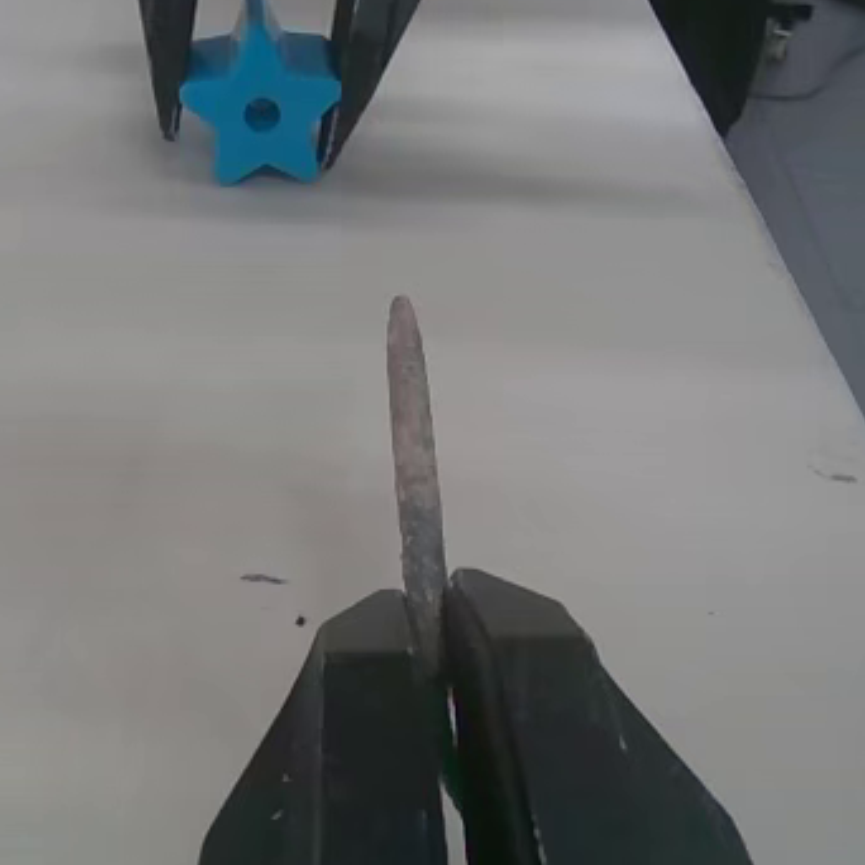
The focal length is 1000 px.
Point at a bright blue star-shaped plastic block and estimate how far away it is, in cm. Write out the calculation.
Pixel: (259, 84)
Edges: (235, 181), (277, 27)
Size in pixels = sqrt((277 - 235)^2 + (181 - 27)^2) = 160 px
True size: about 3.2 cm
Depth = focal length * true size / size in pixels = 1000 * 3.2 / 160 = 20.0 cm
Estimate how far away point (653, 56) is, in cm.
28.7
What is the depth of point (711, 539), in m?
0.155
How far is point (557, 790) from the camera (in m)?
0.066
